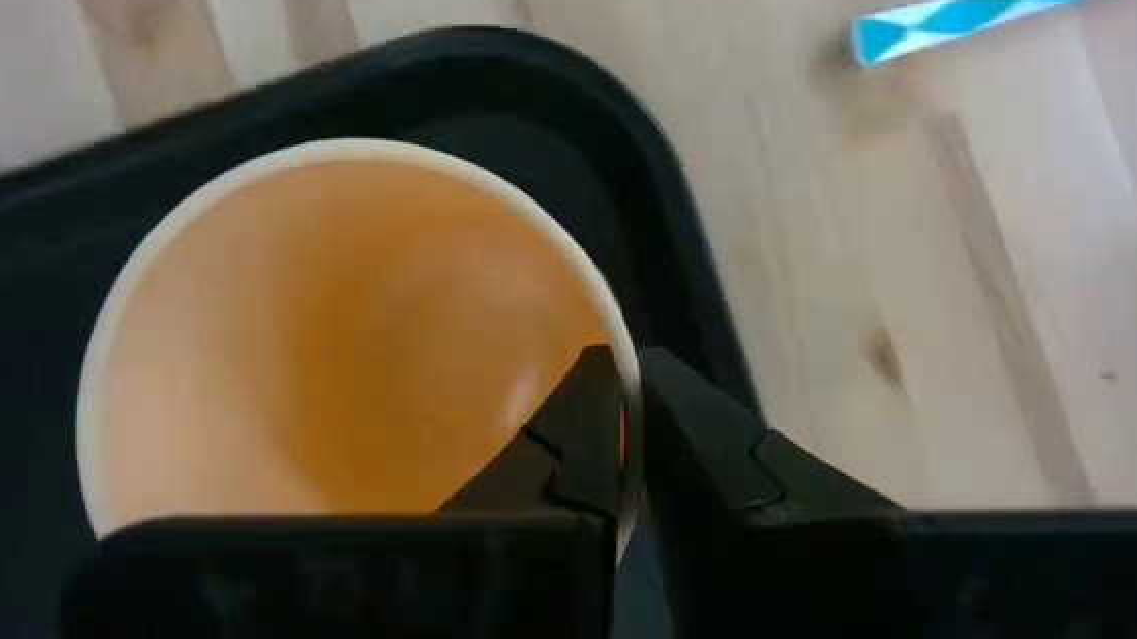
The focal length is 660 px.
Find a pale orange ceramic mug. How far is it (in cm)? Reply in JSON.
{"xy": [358, 306], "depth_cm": 13.3}
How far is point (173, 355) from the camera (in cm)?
10.6
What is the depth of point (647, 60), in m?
0.215
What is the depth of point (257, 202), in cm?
10.1
